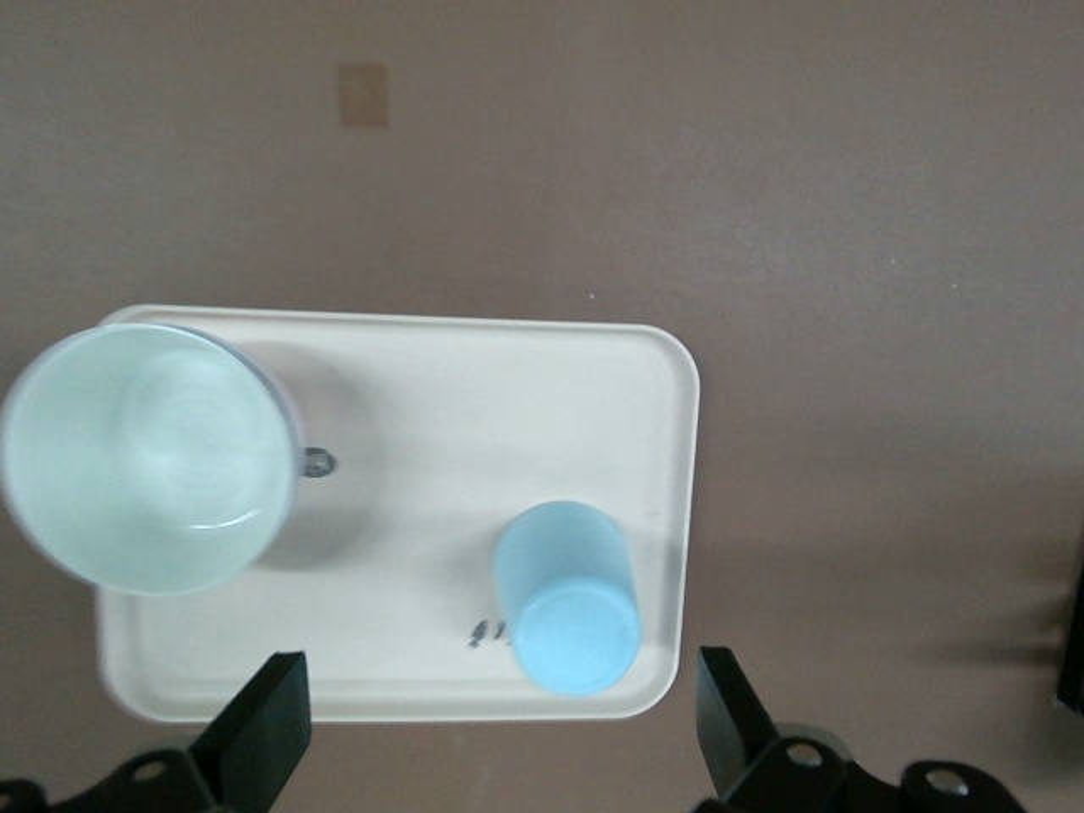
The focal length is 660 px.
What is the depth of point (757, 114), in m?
0.331
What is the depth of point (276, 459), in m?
0.307
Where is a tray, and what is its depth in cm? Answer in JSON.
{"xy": [458, 424], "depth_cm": 34.2}
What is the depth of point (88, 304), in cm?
32.0
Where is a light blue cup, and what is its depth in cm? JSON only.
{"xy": [563, 568], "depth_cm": 29.0}
